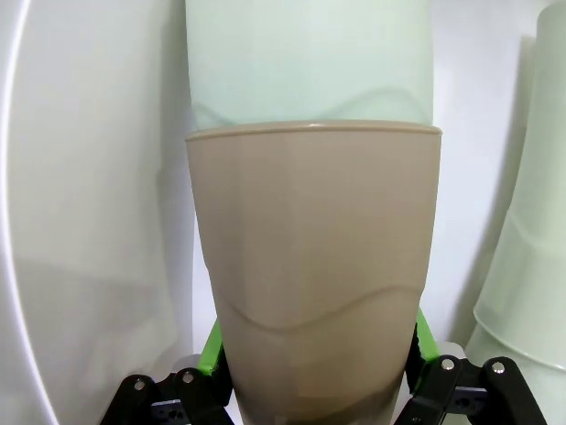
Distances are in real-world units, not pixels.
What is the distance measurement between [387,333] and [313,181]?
4.9 cm

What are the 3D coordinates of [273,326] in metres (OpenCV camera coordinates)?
(-0.002, 0.028, 0.080)

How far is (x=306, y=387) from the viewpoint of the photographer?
86mm

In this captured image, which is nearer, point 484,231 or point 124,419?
point 124,419

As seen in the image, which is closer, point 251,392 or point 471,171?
point 251,392

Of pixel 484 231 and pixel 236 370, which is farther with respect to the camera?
pixel 484 231

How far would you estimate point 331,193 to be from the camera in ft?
0.216

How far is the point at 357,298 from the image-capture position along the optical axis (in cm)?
7.6

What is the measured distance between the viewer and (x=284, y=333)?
0.262 feet

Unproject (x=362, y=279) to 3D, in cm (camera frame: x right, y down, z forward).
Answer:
(1.8, 1.5, 7.4)

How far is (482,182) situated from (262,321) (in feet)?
0.905

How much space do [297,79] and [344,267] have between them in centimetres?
4.1

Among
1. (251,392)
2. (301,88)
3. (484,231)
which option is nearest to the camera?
(301,88)

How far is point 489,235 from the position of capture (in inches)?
10.28

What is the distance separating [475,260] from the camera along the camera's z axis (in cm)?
25.9

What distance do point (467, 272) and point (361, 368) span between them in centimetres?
22.1

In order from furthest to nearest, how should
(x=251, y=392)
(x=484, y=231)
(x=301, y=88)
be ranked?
(x=484, y=231) → (x=251, y=392) → (x=301, y=88)

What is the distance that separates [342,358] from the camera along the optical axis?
0.270 feet

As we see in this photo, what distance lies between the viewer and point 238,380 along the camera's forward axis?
3.94 inches

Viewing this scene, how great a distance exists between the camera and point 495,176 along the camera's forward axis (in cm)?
27.0

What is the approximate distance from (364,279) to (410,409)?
4.1 cm

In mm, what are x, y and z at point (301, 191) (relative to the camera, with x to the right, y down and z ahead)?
(4, -4, 66)
